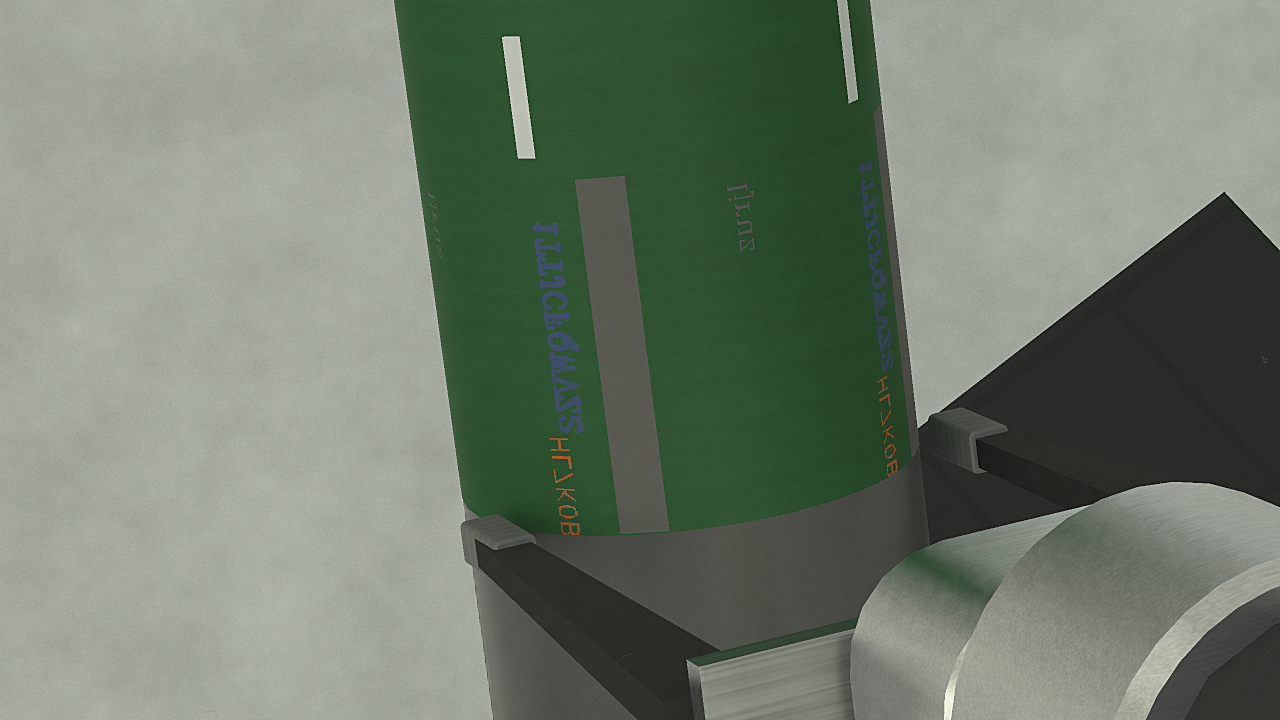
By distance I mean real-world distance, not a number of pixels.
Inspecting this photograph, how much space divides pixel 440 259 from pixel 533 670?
79 mm

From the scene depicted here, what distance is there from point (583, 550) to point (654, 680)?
0.102 metres

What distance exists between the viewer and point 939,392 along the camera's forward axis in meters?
1.796

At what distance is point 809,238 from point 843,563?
0.202 ft

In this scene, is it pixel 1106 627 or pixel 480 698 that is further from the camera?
pixel 480 698

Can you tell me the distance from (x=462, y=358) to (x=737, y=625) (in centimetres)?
7.2

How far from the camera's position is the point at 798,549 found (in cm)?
81.9

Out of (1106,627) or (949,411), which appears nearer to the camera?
(1106,627)

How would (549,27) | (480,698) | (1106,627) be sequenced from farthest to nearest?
1. (480,698)
2. (549,27)
3. (1106,627)

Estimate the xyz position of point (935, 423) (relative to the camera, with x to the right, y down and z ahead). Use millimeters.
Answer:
(56, 12, 855)

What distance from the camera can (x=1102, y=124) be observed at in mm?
1841

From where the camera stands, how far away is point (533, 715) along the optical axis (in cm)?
84.0

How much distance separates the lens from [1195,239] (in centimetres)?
103.3

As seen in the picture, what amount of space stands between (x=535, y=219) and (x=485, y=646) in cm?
9.5

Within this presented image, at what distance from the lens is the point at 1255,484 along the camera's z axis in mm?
1010

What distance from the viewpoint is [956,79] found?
1849 millimetres

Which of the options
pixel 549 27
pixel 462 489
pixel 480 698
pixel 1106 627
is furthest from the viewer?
pixel 480 698

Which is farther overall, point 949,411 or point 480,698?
point 480,698

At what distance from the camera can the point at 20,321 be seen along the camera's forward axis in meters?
1.809

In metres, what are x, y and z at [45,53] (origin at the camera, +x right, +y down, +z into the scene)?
(-0.247, -0.127, 1.855)

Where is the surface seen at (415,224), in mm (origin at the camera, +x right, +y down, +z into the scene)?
(-92, -55, 1825)

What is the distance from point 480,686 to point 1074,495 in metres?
0.959

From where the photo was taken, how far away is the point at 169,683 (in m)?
1.750
